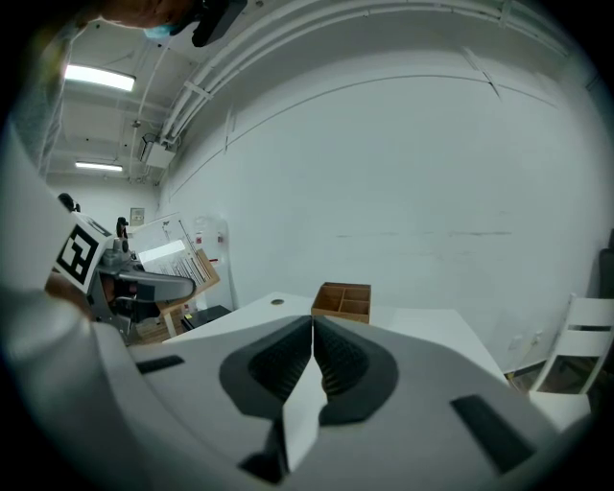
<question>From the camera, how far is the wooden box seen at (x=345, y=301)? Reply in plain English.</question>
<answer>From the viewpoint of this photo, the wooden box seen at (x=345, y=301) is 47.0 cm away.</answer>
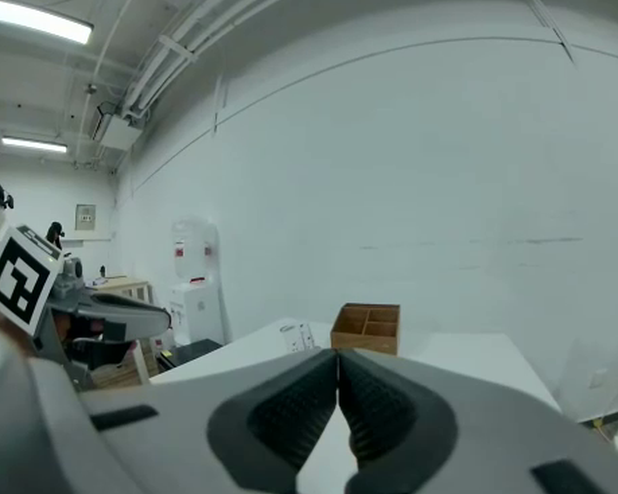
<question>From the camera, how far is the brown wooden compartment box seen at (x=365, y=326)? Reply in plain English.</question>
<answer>From the viewpoint of this photo, the brown wooden compartment box seen at (x=365, y=326) is 55.1 cm away.</answer>
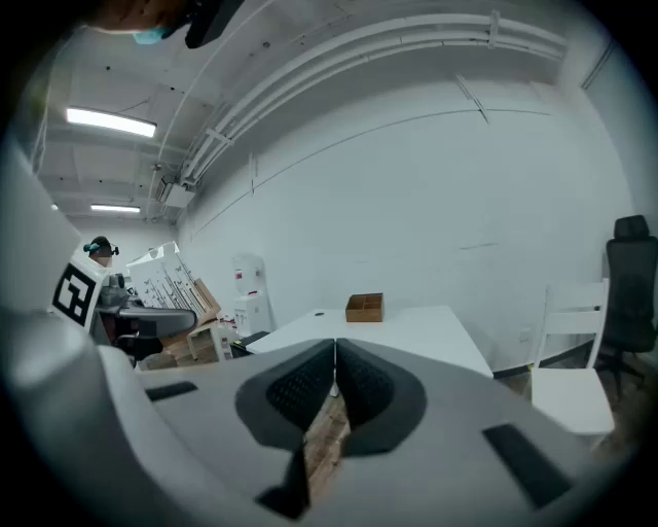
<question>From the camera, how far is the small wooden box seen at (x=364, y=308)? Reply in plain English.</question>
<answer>From the viewpoint of this photo, the small wooden box seen at (x=364, y=308) is 81.7 cm away.</answer>
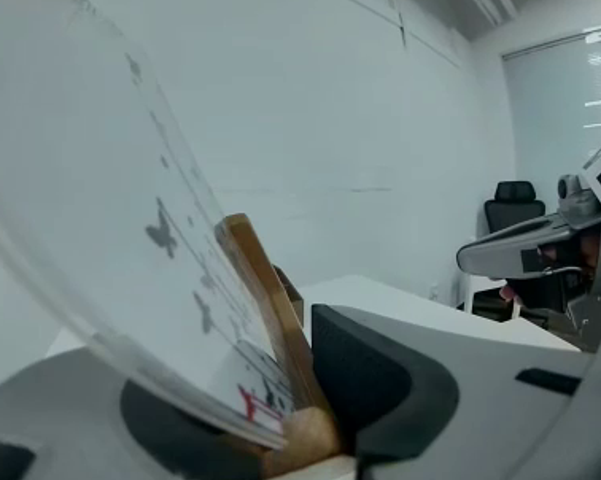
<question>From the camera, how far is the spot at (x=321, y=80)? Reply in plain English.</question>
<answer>From the viewpoint of this photo, the spot at (x=321, y=80) is 90.5 cm away.</answer>
